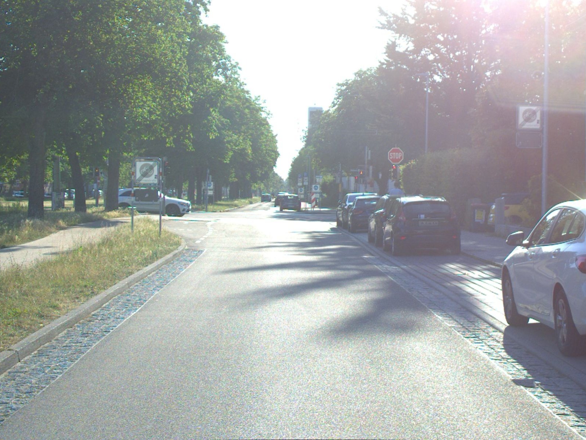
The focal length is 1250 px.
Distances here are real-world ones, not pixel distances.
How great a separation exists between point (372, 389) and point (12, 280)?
916cm

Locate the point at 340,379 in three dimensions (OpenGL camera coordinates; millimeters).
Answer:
(376, -1255, -9944)

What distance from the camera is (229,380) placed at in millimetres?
9796

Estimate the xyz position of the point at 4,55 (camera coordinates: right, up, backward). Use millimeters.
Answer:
(-8707, 4930, -37993)

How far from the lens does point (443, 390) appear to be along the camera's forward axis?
9631 mm

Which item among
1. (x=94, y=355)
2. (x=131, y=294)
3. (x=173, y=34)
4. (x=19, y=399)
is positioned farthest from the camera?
(x=173, y=34)

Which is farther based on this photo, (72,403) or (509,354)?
(509,354)

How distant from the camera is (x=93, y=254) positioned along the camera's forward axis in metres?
22.6

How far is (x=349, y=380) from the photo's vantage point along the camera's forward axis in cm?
995

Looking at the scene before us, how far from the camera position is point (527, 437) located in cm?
785

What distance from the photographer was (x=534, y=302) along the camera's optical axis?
13286mm

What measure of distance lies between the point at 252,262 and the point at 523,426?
16992mm

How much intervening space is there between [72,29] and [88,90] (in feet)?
6.19

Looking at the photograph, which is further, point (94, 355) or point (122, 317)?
point (122, 317)

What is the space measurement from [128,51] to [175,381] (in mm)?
32086

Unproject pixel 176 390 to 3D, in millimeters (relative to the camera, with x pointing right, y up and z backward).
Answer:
(-878, -1277, -9501)

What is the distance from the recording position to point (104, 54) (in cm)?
3898

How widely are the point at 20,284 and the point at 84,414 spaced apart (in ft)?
30.0

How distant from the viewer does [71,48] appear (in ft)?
124

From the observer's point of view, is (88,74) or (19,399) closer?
(19,399)

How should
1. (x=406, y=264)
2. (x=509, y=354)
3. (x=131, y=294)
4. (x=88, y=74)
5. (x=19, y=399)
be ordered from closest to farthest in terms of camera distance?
(x=19, y=399)
(x=509, y=354)
(x=131, y=294)
(x=406, y=264)
(x=88, y=74)

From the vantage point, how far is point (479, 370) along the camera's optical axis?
1085 cm

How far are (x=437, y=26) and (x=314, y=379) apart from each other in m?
57.5
